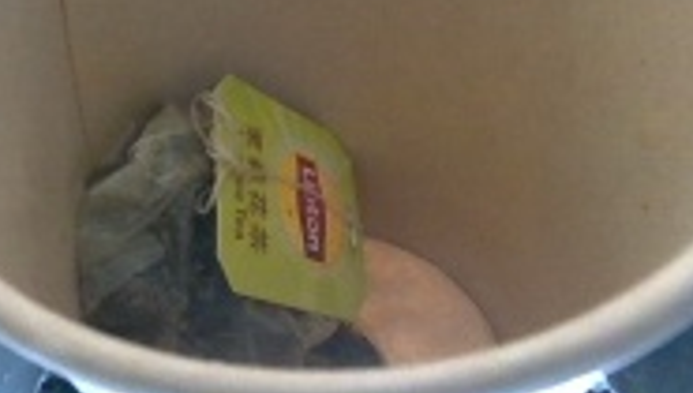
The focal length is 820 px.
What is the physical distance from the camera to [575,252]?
10.3cm

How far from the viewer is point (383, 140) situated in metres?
0.14

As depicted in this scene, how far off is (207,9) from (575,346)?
7.6 cm

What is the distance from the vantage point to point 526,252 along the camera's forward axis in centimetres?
12.1

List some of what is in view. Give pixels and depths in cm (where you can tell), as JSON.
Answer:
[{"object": "wet tea bag", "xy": [166, 248]}, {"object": "yellow tag", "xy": [290, 218]}, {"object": "paper cup", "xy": [342, 87], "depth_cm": 13.1}]

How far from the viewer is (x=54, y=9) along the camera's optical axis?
0.09m

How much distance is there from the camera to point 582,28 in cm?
9.2

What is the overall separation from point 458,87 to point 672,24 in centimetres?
4.1

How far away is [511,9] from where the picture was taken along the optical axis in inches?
3.88

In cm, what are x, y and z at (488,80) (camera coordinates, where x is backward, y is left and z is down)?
(-11.2, -1.9, -1.6)

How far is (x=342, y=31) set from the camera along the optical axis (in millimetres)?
121

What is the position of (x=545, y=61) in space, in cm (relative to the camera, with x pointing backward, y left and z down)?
(-9.9, -2.3, -1.6)

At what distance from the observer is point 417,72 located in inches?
4.83

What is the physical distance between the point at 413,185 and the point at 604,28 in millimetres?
57
